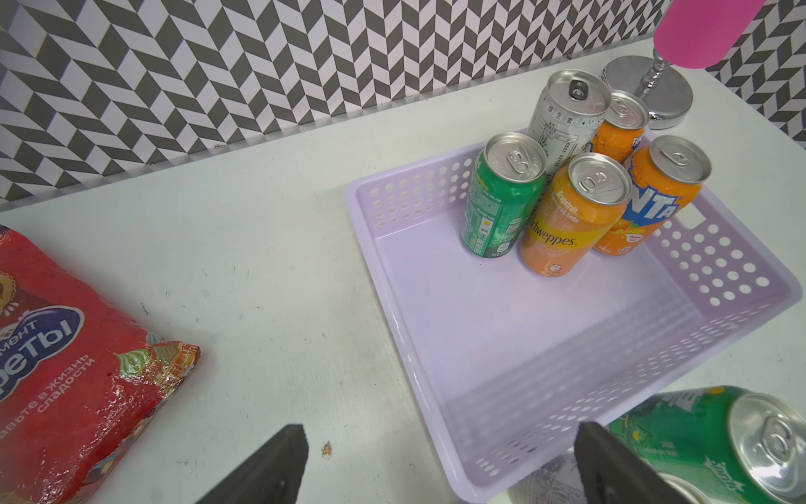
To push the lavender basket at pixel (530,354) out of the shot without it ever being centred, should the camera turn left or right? left
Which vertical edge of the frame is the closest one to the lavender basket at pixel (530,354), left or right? right
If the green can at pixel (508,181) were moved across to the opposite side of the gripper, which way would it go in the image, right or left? left
